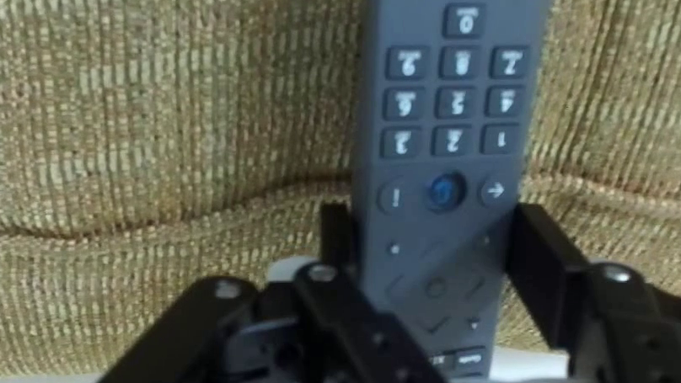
| depth to the surface at x=568, y=220 | 20.9 cm |
| closer to viewer the surface at x=100, y=368 vs the remote at x=454, y=98 | the remote at x=454, y=98 |
| the surface at x=35, y=125 distance from viewpoint | 16.9 cm |
